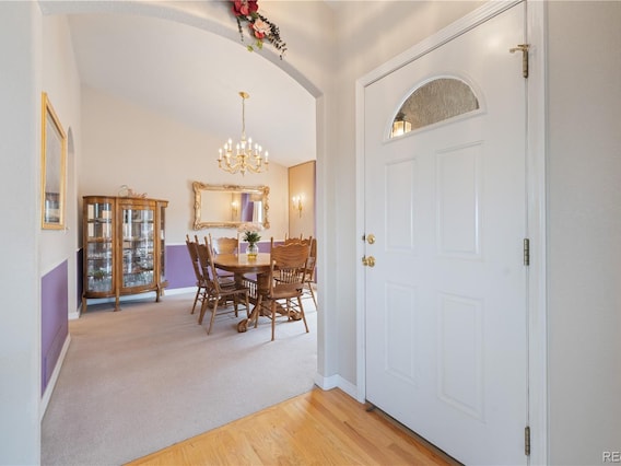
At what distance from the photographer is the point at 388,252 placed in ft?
5.89

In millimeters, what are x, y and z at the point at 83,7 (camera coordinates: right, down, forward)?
(-1012, -1011, 1427)

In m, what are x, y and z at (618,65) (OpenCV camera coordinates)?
(0.99, -0.54, 0.94)

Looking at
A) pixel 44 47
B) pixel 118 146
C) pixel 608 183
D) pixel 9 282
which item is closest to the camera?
pixel 608 183

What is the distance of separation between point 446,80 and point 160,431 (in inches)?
95.1

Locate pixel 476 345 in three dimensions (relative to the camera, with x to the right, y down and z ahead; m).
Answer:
(0.75, 0.51, 1.36)

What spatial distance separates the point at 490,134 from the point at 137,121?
5520 millimetres

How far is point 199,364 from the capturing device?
2.63m

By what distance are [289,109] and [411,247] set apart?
3364 mm

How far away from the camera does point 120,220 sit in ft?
14.9

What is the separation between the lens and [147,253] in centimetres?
483

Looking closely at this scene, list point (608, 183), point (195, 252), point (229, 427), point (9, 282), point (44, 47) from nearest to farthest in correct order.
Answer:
point (608, 183) < point (9, 282) < point (229, 427) < point (44, 47) < point (195, 252)

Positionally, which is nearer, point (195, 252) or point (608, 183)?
point (608, 183)

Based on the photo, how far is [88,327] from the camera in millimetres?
3680

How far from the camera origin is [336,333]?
87.0 inches

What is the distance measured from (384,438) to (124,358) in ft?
7.67

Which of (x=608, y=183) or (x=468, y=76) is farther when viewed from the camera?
(x=468, y=76)

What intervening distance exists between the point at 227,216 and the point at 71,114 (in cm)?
282

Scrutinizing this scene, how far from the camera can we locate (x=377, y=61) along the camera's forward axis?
187 centimetres

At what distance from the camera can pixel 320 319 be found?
2233 millimetres

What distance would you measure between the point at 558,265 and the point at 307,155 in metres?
5.21

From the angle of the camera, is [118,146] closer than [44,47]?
No

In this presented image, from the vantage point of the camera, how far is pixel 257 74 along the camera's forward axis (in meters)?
3.60
